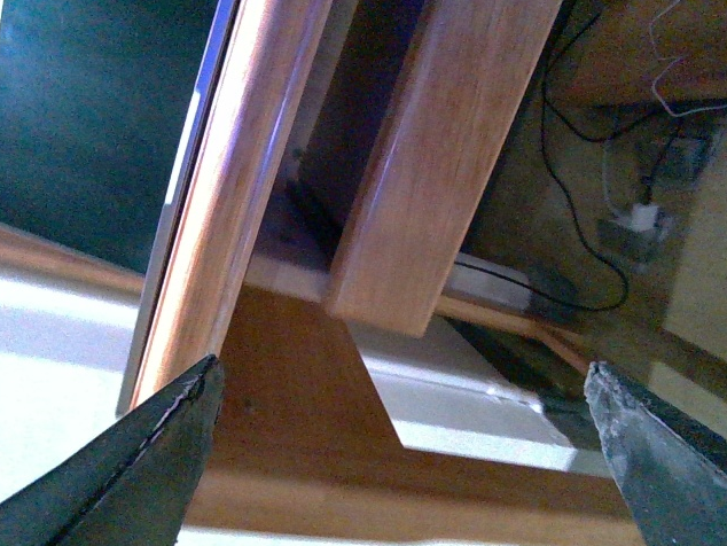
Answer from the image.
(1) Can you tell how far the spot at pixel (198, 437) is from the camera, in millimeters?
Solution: The camera is 88mm from the spot at pixel (198, 437).
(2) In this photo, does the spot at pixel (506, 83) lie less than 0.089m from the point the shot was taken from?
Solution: Nope
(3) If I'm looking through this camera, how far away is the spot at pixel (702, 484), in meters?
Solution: It's 0.071m away.
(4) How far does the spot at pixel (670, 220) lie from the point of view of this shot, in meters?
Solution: It's about 0.728m away.
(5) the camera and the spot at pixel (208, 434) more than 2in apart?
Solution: Yep
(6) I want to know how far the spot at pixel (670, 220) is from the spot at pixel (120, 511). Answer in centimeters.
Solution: Around 85.5cm.
